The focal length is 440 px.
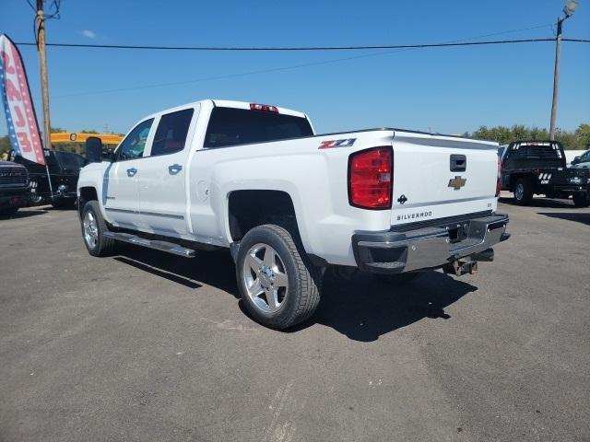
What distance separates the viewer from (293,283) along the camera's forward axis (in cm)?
350

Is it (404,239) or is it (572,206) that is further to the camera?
(572,206)

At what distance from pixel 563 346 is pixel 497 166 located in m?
1.74

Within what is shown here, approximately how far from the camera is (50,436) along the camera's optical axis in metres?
2.40

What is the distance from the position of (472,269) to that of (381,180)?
1493mm

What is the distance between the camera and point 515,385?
286cm

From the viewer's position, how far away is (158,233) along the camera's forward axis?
538 cm

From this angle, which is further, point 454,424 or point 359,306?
point 359,306

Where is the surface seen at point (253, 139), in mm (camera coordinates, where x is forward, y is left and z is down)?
(5160, 491, -956)

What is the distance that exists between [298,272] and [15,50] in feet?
47.0

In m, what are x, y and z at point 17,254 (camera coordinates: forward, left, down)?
(7.15, 4.51, 0.55)

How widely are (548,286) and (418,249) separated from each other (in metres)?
2.90

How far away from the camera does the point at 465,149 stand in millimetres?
3781

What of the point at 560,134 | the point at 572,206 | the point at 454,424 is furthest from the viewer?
the point at 560,134

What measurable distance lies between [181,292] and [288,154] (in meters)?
2.31

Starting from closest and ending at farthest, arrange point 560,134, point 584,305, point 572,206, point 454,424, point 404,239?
point 454,424 < point 404,239 < point 584,305 < point 572,206 < point 560,134

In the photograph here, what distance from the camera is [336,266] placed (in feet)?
11.2

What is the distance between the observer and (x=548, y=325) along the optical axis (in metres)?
3.86

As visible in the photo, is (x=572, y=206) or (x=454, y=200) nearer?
(x=454, y=200)

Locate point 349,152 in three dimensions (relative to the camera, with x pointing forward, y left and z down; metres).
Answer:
(3.04, -0.38, -0.47)

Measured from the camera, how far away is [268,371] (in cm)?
307

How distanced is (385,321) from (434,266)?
967 millimetres

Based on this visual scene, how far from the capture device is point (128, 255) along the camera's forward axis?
6.92 metres
